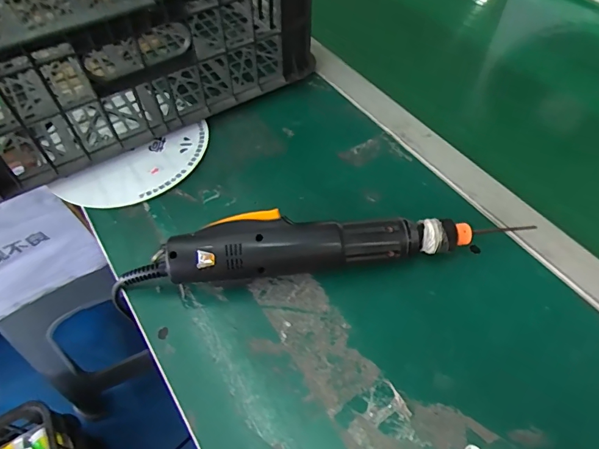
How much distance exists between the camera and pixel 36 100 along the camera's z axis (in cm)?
46.9

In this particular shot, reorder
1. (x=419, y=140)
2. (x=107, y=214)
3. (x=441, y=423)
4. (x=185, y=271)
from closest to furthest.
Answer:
(x=441, y=423)
(x=185, y=271)
(x=107, y=214)
(x=419, y=140)

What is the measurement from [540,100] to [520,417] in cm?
78.7

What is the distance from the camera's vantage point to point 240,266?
321 mm

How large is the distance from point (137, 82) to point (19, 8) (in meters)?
0.40

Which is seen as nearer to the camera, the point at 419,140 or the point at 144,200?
the point at 144,200

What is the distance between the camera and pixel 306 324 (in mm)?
324

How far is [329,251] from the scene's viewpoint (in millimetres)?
324

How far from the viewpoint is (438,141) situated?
1.428 feet

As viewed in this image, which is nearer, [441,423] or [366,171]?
[441,423]

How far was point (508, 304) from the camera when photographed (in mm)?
328

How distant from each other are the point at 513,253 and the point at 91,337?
39.05 inches

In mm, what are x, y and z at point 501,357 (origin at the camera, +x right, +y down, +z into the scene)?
(147, 97, 304)

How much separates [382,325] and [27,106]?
0.44m

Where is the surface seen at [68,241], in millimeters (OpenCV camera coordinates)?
(-306, 22, 554)

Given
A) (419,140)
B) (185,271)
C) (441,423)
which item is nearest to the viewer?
(441,423)

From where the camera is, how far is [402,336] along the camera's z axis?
31.8 centimetres

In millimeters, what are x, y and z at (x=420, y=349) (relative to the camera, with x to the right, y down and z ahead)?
(90, 93, 313)

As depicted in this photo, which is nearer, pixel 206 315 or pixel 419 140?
pixel 206 315

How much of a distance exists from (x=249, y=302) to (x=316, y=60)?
329 millimetres

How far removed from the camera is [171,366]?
11.96 inches

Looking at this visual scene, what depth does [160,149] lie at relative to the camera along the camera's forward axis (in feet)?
1.44
